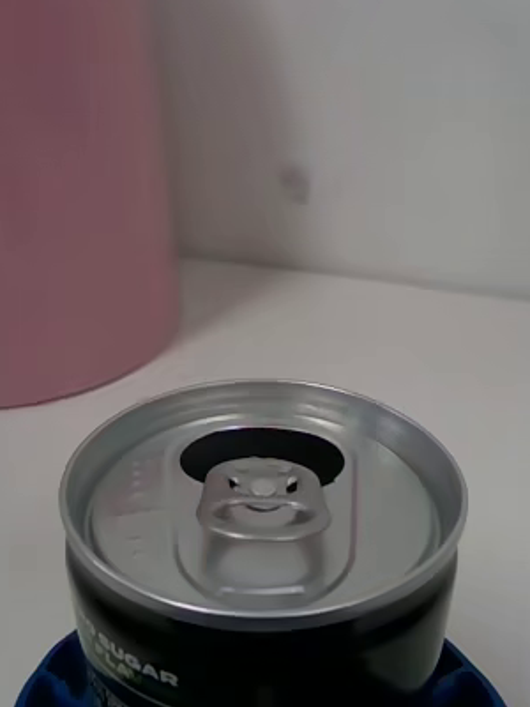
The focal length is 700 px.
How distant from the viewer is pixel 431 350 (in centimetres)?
31.8

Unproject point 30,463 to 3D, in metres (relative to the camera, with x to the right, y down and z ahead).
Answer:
(-0.090, 0.043, 0.264)

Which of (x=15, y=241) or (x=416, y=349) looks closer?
(x=15, y=241)

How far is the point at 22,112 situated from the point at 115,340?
9.9 centimetres

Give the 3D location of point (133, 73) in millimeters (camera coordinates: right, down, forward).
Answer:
(-52, -110, 280)

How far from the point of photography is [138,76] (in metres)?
0.284

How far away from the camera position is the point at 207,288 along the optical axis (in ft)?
1.275

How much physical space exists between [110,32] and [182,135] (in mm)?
132

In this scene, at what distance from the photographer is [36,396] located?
29.5cm

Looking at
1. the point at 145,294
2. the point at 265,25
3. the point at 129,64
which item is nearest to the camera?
the point at 129,64

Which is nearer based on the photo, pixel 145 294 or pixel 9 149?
pixel 9 149

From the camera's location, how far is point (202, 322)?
1.165 feet

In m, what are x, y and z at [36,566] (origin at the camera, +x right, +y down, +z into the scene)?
(-0.074, 0.068, 0.217)

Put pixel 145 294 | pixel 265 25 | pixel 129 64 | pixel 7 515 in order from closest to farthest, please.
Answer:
1. pixel 7 515
2. pixel 129 64
3. pixel 145 294
4. pixel 265 25

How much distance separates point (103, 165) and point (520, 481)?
194 millimetres

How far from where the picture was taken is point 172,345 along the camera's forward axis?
33.7 centimetres

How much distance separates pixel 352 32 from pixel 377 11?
14 millimetres

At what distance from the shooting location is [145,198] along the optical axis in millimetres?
302

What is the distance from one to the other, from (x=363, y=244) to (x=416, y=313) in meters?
0.055

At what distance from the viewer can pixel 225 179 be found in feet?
1.298

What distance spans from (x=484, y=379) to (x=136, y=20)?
20.1 cm

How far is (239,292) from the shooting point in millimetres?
382
